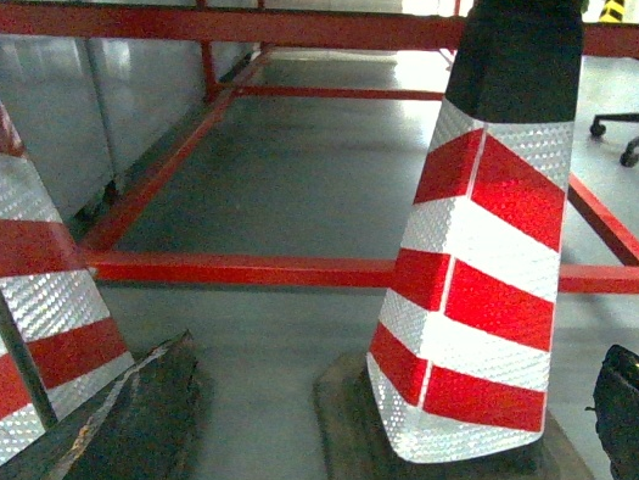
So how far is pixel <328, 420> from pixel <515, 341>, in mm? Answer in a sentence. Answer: Going straight from pixel <328, 420> to pixel <515, 341> covers 324 mm.
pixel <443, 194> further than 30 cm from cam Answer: Yes
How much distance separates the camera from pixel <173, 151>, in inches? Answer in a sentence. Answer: Pixel <173, 151> lies at roughly 55.3 in from the camera.
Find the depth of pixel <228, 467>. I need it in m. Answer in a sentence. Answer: Seen from the camera, pixel <228, 467> lies at a depth of 0.696 m.
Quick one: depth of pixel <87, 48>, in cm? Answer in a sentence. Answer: Relative to the camera, pixel <87, 48> sits at a depth of 116.3 cm.
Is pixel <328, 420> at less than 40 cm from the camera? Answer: No
